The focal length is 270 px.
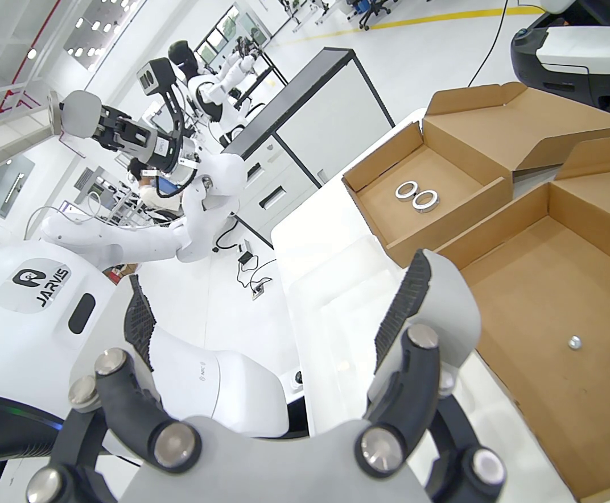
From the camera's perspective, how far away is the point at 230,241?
10.641ft

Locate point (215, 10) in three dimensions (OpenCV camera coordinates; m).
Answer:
(-1.505, -4.030, 4.395)

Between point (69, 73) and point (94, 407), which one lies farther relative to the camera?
point (69, 73)

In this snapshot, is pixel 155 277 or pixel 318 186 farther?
pixel 155 277

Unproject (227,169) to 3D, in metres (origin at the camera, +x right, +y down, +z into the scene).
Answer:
(-0.144, -0.148, 0.488)

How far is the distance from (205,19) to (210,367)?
5901 millimetres

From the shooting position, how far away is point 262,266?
247.9cm

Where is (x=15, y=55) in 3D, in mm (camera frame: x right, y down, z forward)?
(-4923, -3371, 3963)

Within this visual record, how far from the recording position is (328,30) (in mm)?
4416

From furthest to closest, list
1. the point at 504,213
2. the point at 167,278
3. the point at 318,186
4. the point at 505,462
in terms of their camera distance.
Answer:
1. the point at 167,278
2. the point at 318,186
3. the point at 504,213
4. the point at 505,462

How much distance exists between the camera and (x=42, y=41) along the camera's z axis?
4.16m

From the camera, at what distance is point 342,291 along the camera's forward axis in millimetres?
590

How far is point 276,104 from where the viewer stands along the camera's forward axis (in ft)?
3.30

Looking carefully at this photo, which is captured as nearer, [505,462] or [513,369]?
[505,462]

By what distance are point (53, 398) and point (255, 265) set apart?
233.4 centimetres

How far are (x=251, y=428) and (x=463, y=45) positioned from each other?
10.050 ft

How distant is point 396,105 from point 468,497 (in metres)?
2.80

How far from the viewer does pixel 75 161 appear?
5014mm

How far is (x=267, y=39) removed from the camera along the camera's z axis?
184.56 inches

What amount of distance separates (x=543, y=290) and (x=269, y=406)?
0.51m

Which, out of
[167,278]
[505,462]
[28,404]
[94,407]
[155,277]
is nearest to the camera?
[94,407]

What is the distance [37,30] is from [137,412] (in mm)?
7143

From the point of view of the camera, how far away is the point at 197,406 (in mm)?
433
